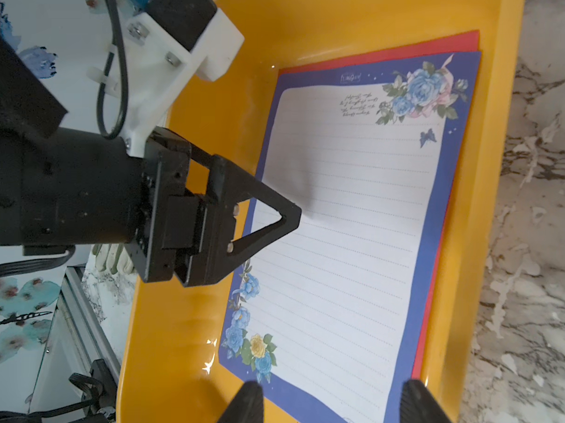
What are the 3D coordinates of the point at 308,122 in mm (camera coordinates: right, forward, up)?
(23, 252, 66)

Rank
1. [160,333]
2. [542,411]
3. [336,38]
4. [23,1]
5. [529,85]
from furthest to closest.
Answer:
[23,1], [160,333], [336,38], [529,85], [542,411]

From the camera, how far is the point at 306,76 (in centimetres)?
26.1

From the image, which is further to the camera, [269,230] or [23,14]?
[23,14]

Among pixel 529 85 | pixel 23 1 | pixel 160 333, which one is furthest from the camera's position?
pixel 23 1

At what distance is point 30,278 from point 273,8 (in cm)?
58.7

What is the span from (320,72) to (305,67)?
0.060 ft

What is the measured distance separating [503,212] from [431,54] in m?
0.101

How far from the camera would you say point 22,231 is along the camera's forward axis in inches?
5.64

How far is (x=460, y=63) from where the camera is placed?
176 mm

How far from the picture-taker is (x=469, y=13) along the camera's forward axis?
168mm

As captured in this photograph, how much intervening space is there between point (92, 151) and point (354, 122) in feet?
0.513

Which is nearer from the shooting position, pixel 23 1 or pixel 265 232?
pixel 265 232

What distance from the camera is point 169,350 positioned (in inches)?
11.01

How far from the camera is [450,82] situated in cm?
18.0

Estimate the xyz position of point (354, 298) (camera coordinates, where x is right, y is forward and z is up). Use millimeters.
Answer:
(50, 205, -55)

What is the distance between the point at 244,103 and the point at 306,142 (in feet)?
0.255

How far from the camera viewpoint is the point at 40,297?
597mm

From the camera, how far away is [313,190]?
240 mm

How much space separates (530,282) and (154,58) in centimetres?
21.9

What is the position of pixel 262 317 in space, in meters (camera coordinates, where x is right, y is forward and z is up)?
(-0.015, 0.260, -0.082)

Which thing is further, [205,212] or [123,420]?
[123,420]

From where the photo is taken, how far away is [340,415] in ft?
0.667
